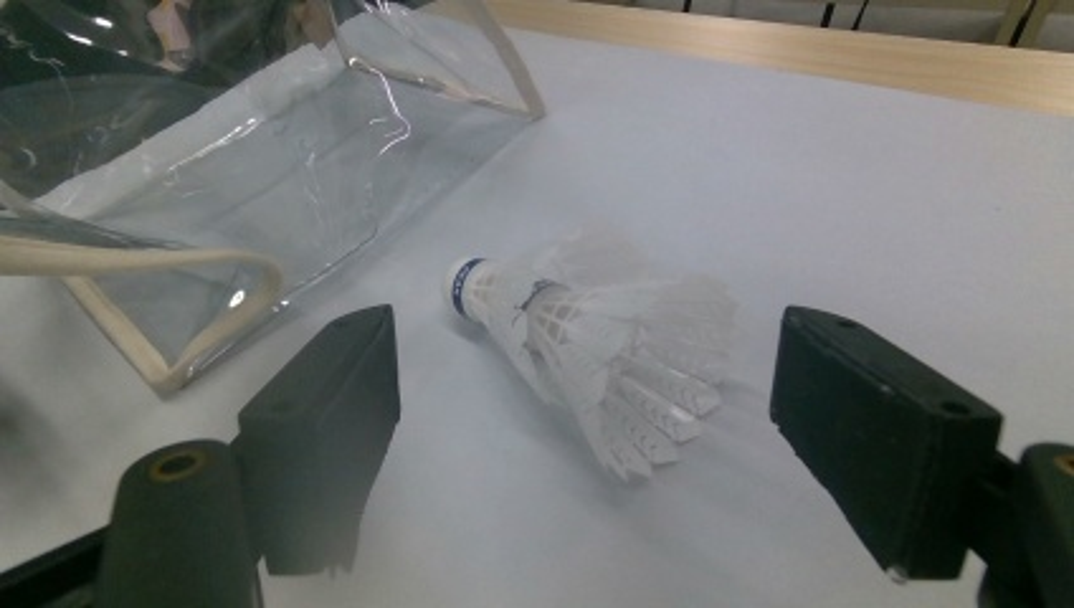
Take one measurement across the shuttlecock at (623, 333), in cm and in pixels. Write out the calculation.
Real span: about 7.7 cm
Opposite edges: (543, 249), (703, 418)
Span in the image = sqrt((703 - 543)^2 + (418 - 249)^2) = 233 px
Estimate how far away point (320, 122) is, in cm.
37.9
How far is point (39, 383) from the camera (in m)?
0.26
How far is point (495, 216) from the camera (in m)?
0.28
